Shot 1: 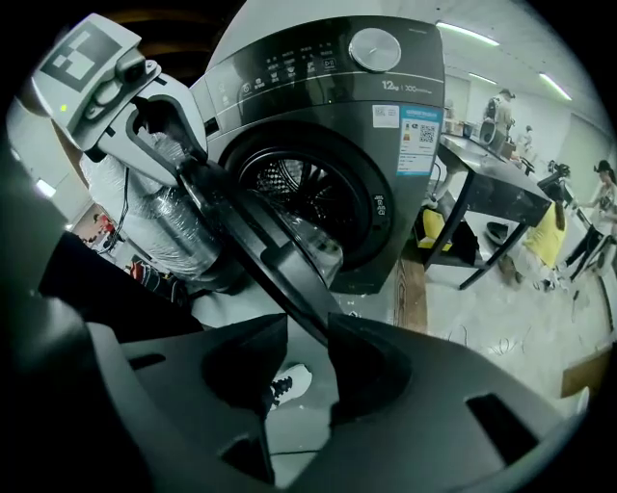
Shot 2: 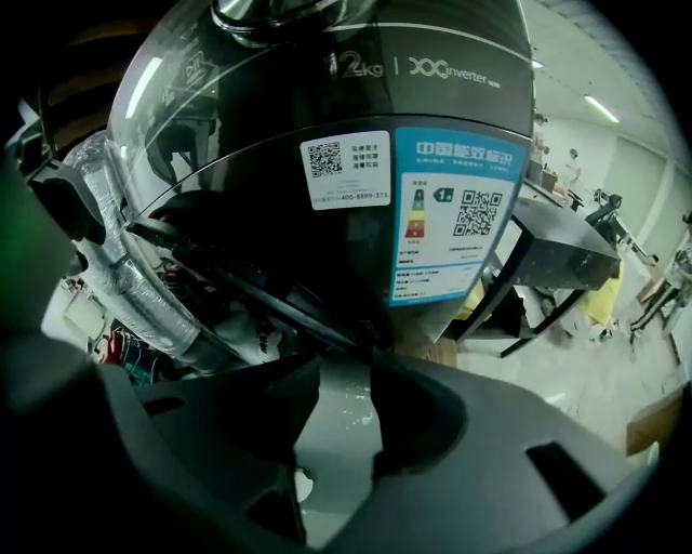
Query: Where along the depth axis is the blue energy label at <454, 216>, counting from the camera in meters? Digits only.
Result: 0.071
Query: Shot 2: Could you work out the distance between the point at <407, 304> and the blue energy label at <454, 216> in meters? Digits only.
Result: 0.074
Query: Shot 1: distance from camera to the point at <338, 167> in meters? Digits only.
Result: 0.242
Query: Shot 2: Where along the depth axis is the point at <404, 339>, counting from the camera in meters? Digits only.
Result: 0.166
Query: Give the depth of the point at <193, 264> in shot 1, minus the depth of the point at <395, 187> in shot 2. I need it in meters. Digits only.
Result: 0.521
